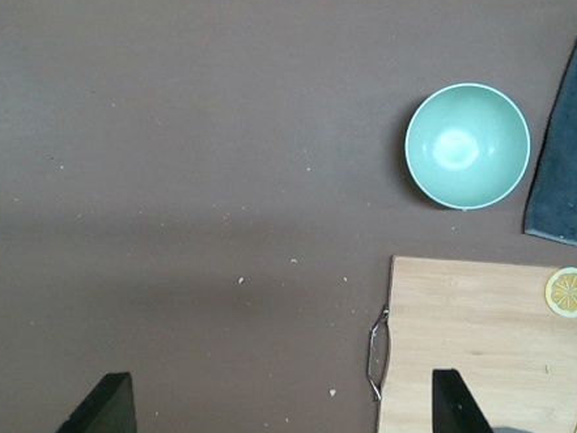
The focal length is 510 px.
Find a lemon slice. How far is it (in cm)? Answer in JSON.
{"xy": [571, 292], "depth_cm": 57.6}
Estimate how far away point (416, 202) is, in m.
0.586
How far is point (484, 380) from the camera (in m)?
0.582
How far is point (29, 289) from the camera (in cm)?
59.1
